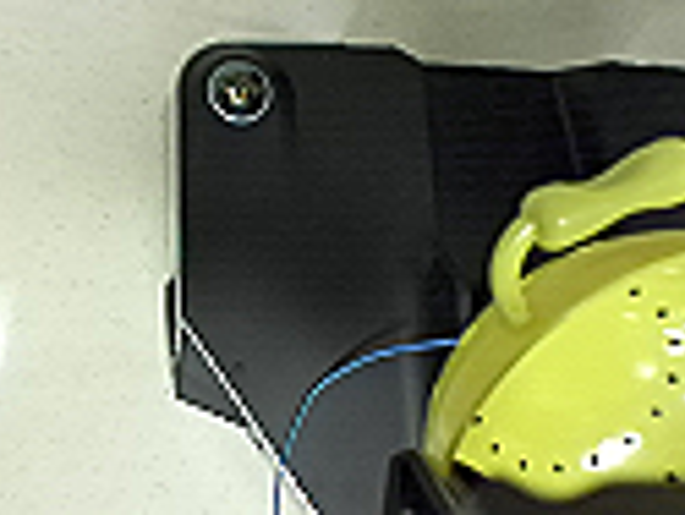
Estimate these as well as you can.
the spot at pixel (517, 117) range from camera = 542 mm
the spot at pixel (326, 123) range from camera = 455 mm
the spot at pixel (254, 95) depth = 439 mm
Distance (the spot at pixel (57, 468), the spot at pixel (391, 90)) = 644 mm
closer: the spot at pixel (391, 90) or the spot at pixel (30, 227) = the spot at pixel (391, 90)
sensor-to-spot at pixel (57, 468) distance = 660 mm
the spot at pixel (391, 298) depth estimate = 434 mm
